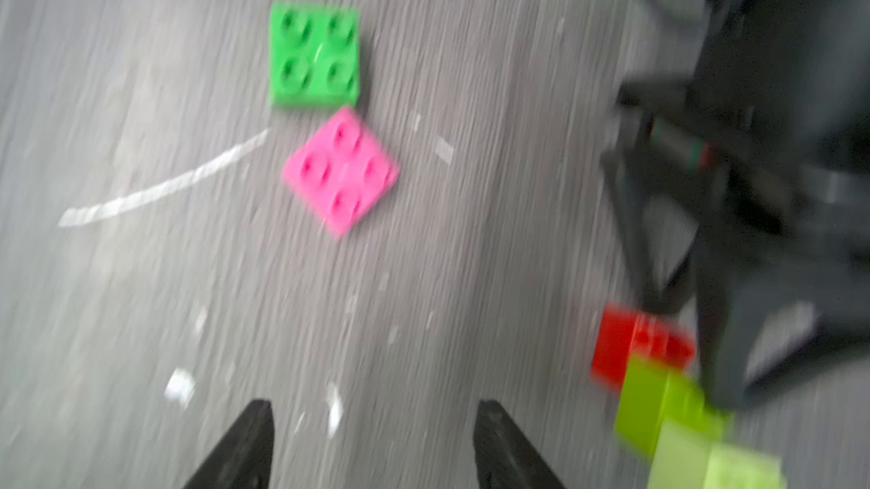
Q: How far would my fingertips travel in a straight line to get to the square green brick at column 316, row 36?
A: 4.6 in
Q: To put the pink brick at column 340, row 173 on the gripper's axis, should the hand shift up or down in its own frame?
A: up
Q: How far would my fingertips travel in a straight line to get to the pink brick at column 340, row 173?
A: 3.1 in
